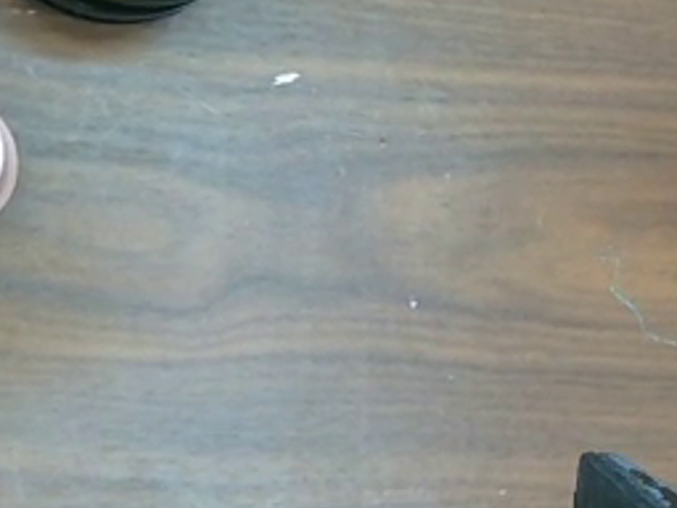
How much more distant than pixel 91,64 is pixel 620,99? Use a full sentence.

Measured from the camera, pixel 620,99 sits behind pixel 91,64 by 0.075 m.

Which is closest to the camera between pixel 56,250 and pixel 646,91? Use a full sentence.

Depth-wise, of pixel 56,250 and pixel 646,91, the nearer is pixel 56,250.

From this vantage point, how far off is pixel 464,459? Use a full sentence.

The photo places pixel 464,459 at a depth of 0.370 m.

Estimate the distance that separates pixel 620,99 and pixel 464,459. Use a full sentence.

In the real scene, pixel 620,99 and pixel 464,459 are separated by 0.149 m, point to point.

